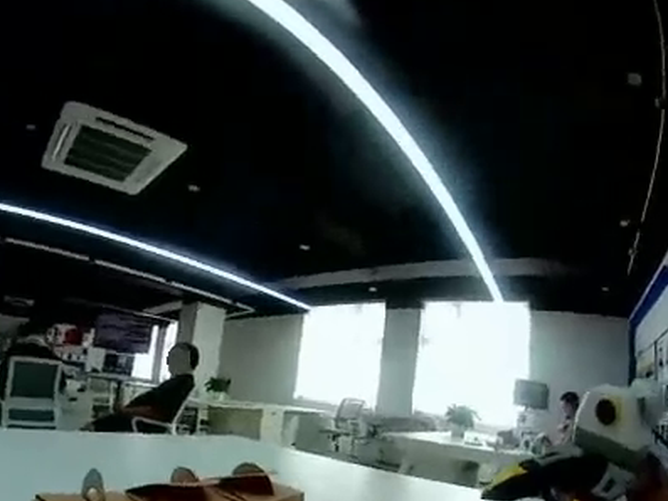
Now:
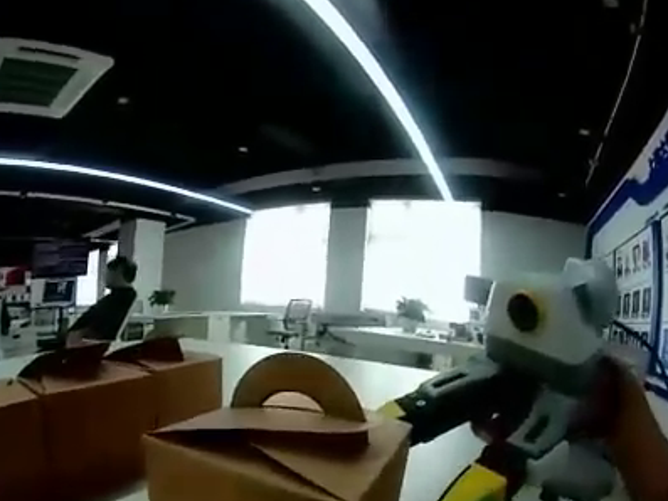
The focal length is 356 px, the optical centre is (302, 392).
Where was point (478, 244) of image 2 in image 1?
[527, 345]
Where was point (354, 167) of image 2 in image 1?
[408, 268]
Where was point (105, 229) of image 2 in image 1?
[166, 307]
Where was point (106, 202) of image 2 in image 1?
[170, 282]
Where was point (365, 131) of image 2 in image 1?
[419, 232]
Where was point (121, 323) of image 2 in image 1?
[179, 408]
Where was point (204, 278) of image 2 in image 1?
[260, 369]
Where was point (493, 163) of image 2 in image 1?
[541, 263]
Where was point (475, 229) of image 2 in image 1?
[524, 330]
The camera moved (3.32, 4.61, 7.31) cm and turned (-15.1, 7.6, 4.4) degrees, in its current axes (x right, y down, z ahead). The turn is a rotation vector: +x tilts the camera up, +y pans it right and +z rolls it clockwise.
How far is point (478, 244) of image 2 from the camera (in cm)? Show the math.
Same point in image 1: (527, 345)
Lens distortion: too large to triangulate
Estimated depth ≈ 381.9 cm
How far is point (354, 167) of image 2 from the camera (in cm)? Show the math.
Same point in image 1: (408, 268)
Lens distortion: too large to triangulate
Estimated depth ≈ 368.6 cm
